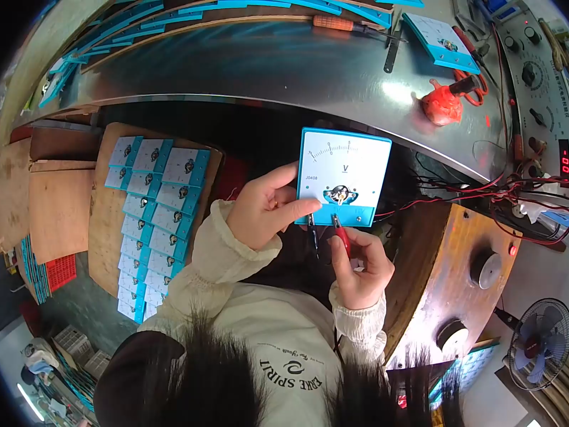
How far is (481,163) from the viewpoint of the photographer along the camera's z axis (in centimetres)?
22.4

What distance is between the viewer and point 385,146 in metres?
0.208

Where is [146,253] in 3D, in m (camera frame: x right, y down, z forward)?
(-0.395, 0.108, 0.525)

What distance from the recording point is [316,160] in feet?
0.723

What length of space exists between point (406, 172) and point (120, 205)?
4.030ft

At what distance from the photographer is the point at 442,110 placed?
0.192 meters

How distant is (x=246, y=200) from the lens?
23.0 centimetres

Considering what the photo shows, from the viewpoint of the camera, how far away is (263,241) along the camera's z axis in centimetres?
23.2

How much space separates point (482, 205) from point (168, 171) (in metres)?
1.422

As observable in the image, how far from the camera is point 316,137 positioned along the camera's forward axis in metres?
0.208

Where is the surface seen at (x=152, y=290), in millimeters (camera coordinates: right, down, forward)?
(-397, 219, 531)

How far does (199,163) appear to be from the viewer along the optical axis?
50.0cm

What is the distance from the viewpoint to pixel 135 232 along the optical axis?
50.7 cm

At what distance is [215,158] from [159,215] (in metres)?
0.208

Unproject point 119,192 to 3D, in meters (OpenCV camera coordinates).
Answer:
(-0.526, -0.072, 0.545)
